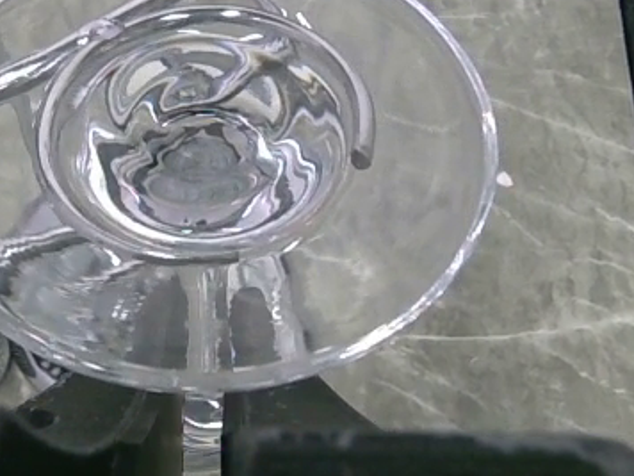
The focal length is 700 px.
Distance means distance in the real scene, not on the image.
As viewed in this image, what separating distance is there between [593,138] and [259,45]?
0.334 meters

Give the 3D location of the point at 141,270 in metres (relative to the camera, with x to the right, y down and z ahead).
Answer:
(-0.024, 0.004, 0.095)

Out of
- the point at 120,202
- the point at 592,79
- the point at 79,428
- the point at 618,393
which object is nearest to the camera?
the point at 79,428

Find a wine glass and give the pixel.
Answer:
(389,191)

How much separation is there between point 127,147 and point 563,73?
14.47 inches

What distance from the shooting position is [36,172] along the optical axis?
9.8 cm

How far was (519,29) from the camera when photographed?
43.2cm

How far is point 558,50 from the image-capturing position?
1.391ft

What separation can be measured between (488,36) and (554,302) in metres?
0.171

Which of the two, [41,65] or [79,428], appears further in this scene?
[41,65]

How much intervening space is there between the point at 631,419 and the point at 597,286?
0.212 feet

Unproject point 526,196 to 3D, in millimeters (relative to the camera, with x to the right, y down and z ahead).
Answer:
(110, -22, 381)

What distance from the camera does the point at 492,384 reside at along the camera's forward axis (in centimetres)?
33.8

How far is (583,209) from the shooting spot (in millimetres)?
377

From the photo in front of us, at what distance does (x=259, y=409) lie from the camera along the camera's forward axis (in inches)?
3.20

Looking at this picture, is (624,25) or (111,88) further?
(624,25)

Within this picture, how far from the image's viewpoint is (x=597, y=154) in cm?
39.2

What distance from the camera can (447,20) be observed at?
437 millimetres
